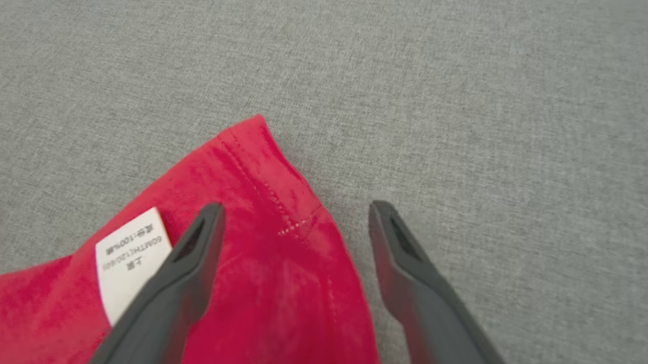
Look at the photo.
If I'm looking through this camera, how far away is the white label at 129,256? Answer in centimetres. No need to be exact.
12 cm
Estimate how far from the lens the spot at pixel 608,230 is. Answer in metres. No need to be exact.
0.12 m
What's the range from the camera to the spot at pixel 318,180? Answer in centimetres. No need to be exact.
14 cm
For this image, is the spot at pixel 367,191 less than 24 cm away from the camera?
yes
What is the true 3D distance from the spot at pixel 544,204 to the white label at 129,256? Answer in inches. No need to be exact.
6 in
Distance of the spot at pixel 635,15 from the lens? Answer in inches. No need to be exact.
6 in
